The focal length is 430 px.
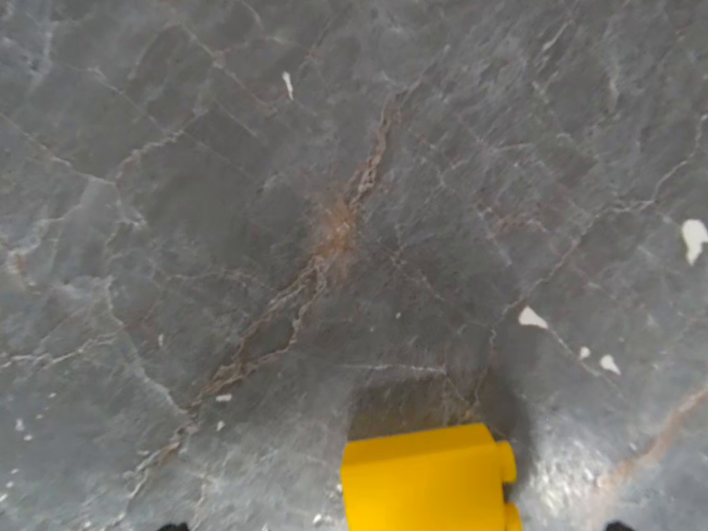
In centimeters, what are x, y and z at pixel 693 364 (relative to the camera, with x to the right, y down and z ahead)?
(9.3, 2.5, 10.6)

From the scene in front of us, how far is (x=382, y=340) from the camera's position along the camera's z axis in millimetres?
115

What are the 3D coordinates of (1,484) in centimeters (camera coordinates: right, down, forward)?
(-9.5, 5.7, 12.6)

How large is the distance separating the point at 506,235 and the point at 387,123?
0.135 ft

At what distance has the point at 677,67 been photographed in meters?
0.106

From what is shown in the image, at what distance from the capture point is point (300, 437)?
0.118 meters

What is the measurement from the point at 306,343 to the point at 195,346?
0.097 ft

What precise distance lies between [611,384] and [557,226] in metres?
0.043

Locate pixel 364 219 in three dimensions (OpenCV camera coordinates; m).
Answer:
(0.003, -0.011, 0.115)

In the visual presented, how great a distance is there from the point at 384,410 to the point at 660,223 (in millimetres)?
87

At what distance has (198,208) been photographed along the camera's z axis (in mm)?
119

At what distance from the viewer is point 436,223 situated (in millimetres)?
113

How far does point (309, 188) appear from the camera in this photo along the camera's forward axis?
11.6cm

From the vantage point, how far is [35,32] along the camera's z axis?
123 mm

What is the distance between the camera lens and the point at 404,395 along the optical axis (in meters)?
0.115

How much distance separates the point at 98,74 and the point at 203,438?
0.092 m

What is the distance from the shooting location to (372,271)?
11.5 cm

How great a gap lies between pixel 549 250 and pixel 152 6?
116 mm
